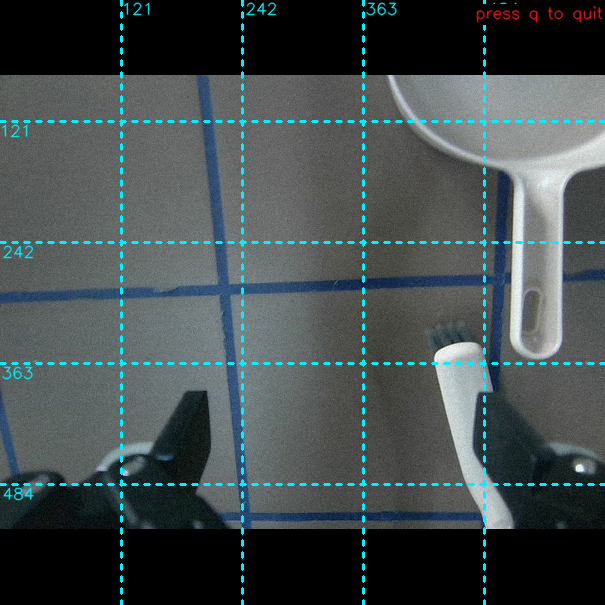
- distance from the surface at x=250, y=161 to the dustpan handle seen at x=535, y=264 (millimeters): 232
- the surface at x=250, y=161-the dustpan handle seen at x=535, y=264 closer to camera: dustpan handle seen at x=535, y=264
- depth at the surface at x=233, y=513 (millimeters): 422
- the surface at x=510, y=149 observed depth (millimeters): 358
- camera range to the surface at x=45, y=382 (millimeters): 412
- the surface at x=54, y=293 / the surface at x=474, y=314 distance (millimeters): 372
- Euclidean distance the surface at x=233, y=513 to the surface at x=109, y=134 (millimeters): 360
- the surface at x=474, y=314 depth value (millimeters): 379
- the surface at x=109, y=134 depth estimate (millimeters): 359
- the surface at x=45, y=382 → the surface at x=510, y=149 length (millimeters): 464
